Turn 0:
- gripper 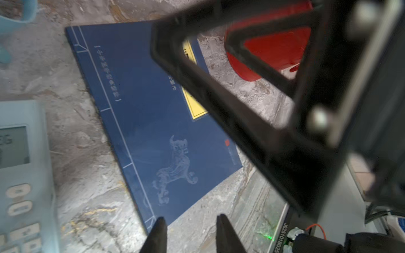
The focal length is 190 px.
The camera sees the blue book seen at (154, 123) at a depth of 18.7 centimetres.
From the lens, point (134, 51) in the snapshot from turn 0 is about 18.0 centimetres away.
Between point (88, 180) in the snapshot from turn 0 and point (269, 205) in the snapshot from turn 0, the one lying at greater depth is point (269, 205) in the snapshot from turn 0.
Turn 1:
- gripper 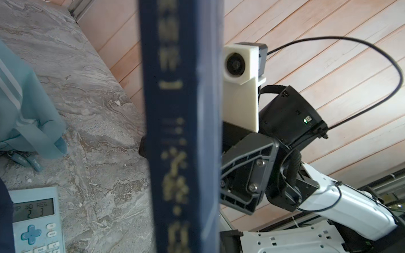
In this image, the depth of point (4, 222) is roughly 19.4 centimetres.
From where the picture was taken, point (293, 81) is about 62.7 centimetres away.
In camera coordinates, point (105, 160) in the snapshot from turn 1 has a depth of 41.7 centimetres.
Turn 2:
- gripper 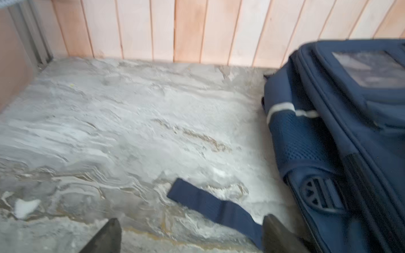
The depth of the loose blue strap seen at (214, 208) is 20.1 centimetres.
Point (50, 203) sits 18.6 centimetres from the camera.
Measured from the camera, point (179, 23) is 41.0 centimetres away.
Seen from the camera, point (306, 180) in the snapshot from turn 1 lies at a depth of 30.1 centimetres.
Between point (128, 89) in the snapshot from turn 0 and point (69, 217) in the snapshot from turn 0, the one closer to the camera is point (69, 217) in the snapshot from turn 0.
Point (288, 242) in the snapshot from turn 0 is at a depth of 29.4 centimetres.
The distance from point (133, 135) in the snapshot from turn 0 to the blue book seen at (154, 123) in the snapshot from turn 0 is 2.4 centimetres.
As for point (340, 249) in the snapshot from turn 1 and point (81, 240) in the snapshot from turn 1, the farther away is point (340, 249) in the snapshot from turn 1.
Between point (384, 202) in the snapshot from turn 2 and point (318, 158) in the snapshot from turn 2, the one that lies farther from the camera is point (318, 158) in the snapshot from turn 2.
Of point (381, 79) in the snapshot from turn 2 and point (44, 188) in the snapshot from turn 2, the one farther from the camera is point (381, 79) in the snapshot from turn 2.
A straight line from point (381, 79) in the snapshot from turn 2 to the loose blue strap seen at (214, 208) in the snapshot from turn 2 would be 22.8 centimetres long.
